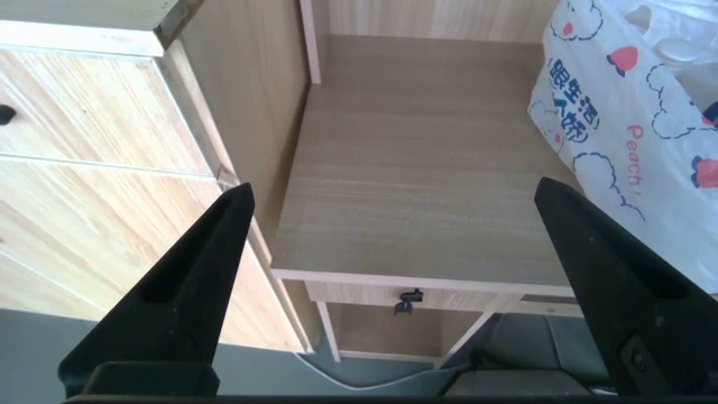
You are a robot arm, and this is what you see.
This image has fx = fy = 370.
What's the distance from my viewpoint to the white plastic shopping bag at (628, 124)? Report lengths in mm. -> Depth: 352 mm.
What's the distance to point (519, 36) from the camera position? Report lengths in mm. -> It's roughly 633 mm from the lens.
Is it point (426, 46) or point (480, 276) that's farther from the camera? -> Farther: point (426, 46)
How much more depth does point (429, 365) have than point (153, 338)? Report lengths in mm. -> It's 910 mm farther away.
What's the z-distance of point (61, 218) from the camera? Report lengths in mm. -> Roughly 452 mm from the viewpoint.
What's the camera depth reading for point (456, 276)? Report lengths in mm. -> The camera is 399 mm from point (456, 276).
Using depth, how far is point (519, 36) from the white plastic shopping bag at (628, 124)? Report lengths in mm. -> It's about 353 mm.
